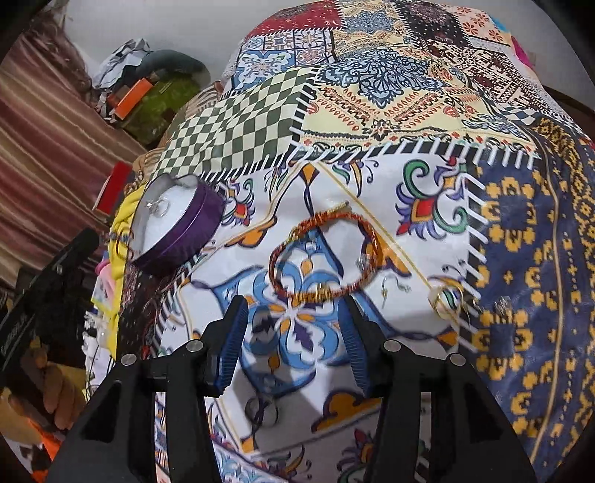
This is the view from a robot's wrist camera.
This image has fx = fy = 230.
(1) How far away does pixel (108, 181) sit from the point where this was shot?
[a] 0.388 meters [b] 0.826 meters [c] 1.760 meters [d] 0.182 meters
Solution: [b] 0.826 meters
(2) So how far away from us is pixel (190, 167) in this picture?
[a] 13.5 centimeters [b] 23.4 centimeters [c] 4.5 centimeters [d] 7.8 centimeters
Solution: [b] 23.4 centimeters
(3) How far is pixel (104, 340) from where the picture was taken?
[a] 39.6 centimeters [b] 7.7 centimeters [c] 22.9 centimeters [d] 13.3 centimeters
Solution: [a] 39.6 centimeters
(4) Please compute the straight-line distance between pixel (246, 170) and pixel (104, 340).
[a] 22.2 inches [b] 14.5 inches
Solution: [a] 22.2 inches
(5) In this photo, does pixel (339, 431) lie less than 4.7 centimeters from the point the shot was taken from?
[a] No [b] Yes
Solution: [a] No
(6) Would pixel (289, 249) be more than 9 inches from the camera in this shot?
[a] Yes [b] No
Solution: [b] No
